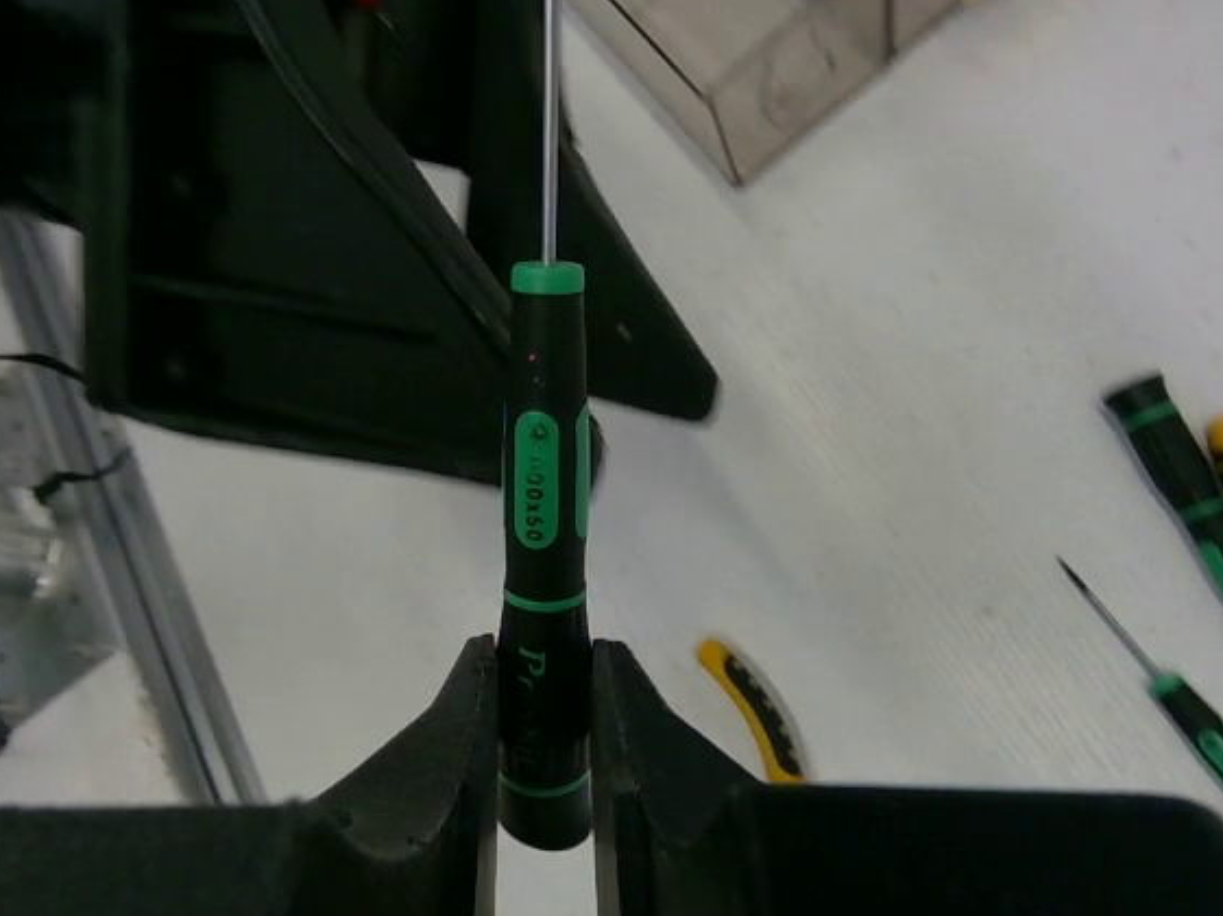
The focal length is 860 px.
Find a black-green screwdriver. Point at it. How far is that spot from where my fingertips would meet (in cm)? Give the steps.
Where the fingertips would meet: at (544, 660), depth ≈ 14.9 cm
Black-green screwdriver: at (546, 467), depth ≈ 11.9 cm
Forward = object depth - fingertip depth = 11.9 - 14.9 = -3.0 cm
Right of the fingertips ≈ 0.1 cm
Down from the fingertips ≈ -3.1 cm
Straight-line distance = √(forward² + right² + down²) = √((-3.0)² + 0.1² + (-3.1)²) = 4.3 cm
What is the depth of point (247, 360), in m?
0.143
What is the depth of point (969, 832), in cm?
3.4
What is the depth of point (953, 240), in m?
0.330
